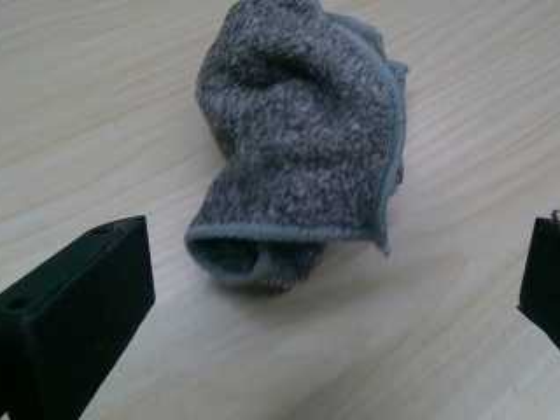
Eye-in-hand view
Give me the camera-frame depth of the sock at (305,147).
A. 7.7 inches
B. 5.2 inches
B.

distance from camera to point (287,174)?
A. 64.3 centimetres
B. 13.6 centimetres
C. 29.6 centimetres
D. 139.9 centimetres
B.

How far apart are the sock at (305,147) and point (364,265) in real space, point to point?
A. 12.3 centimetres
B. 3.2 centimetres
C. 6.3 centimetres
C.

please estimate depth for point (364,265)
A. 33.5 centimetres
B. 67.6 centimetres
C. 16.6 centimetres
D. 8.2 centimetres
C.

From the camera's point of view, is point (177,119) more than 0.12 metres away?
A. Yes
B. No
A.

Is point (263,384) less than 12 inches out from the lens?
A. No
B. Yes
B.

